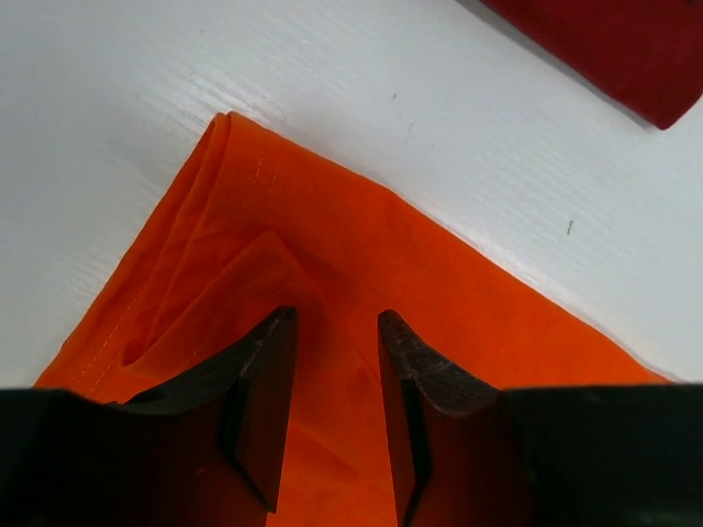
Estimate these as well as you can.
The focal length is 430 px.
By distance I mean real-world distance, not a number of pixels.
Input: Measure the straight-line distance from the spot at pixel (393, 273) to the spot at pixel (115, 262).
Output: Looks like 0.103 metres.
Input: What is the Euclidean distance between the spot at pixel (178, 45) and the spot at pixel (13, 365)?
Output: Just about 0.129 metres.
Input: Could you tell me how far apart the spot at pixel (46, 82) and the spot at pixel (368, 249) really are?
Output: I get 0.122 metres.
